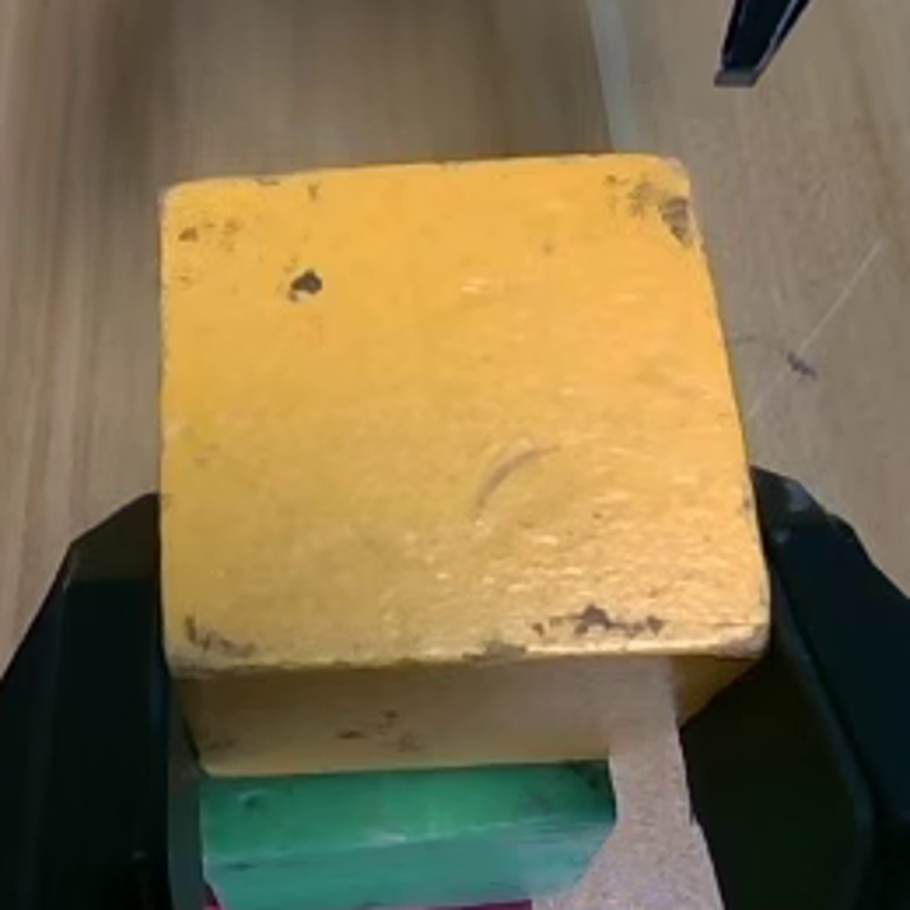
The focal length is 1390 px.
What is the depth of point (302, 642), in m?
0.09
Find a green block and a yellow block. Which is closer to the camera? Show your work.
Green block: at (313, 845), depth ≈ 12.4 cm
Yellow block: at (460, 537), depth ≈ 9.2 cm
Depths: 9.2 < 12.4
Closer: yellow block
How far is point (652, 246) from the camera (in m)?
0.10
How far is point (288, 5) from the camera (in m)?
0.28
